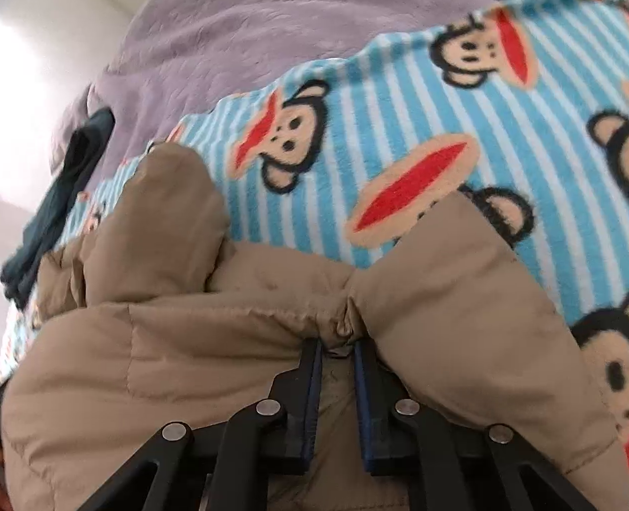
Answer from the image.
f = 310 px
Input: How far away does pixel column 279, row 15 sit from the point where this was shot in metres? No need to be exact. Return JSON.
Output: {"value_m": 0.27}
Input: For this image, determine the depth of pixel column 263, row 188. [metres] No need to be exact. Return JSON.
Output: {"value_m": 0.17}
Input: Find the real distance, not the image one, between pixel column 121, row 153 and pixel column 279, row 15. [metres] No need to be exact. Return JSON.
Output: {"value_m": 0.26}
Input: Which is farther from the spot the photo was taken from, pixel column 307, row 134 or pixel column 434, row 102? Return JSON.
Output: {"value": "pixel column 307, row 134"}
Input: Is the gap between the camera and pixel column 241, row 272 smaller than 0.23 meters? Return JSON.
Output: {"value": true}
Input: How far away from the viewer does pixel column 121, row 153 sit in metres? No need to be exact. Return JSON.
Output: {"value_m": 0.34}
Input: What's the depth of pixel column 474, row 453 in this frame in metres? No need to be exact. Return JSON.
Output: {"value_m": 0.06}
